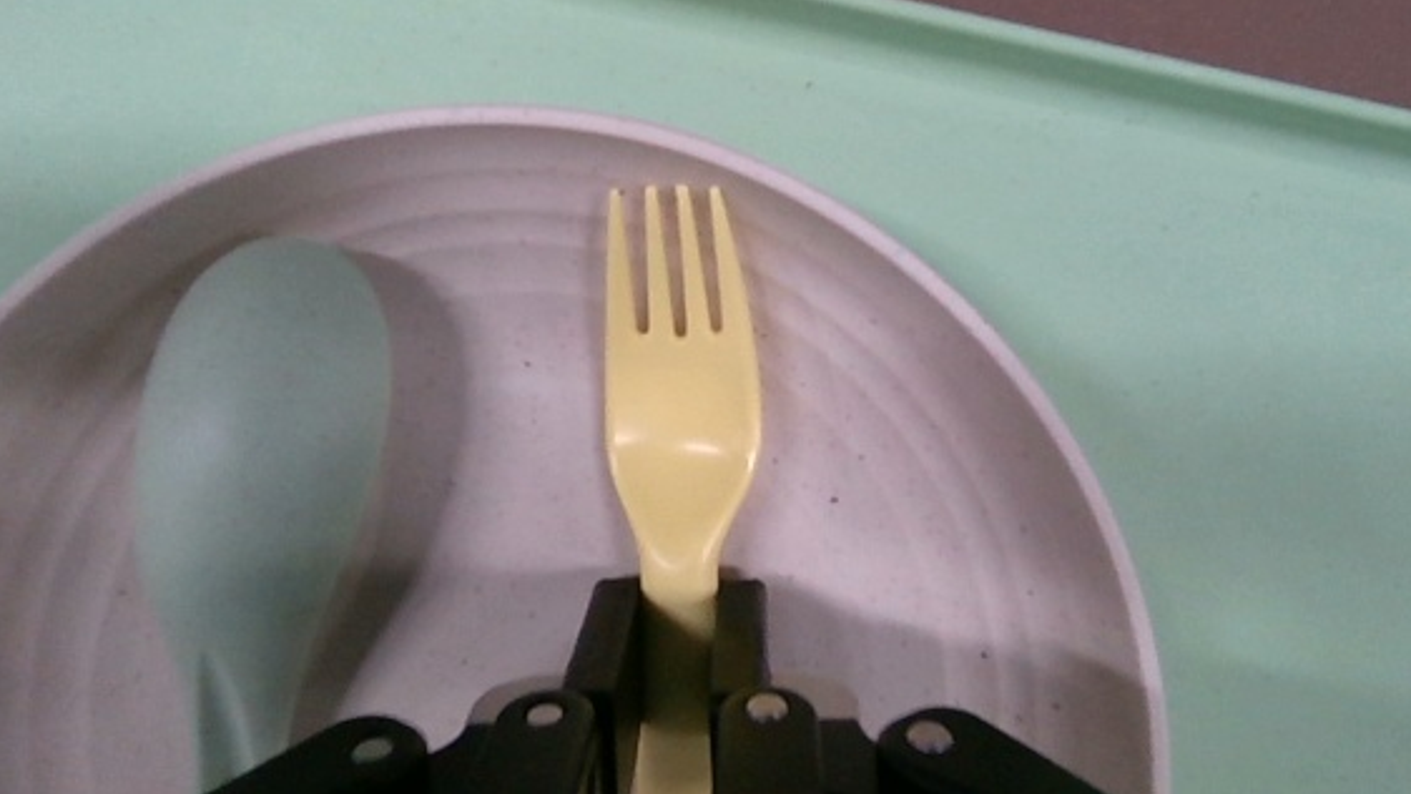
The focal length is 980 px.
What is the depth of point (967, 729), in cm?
11.0
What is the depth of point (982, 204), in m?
0.169
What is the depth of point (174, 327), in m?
0.144
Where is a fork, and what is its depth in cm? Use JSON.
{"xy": [679, 365], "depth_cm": 15.2}
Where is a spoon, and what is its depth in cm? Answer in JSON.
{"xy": [262, 428], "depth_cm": 14.1}
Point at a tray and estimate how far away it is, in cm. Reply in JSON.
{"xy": [1266, 287], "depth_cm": 17.0}
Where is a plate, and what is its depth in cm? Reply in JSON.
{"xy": [925, 526], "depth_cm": 16.5}
